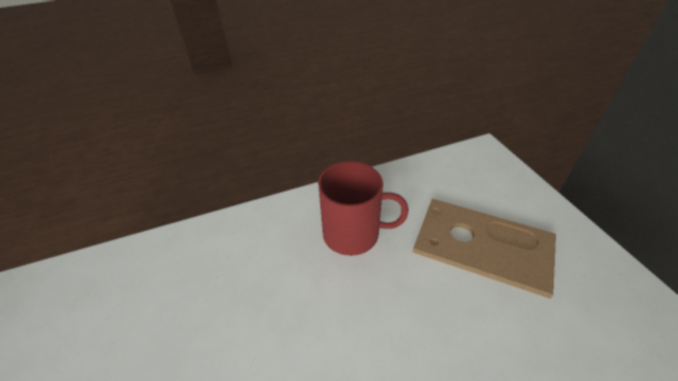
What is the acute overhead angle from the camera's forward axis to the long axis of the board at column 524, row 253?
Around 64°.
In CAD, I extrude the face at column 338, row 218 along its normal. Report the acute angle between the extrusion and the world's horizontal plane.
Around 0°.
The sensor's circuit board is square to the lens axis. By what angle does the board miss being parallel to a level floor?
Around 45°.
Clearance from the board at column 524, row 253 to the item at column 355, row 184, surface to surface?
Around 3 cm.
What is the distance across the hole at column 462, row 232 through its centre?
Around 3 cm.
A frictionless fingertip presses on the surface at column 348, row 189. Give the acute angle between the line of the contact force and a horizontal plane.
Around 0°.
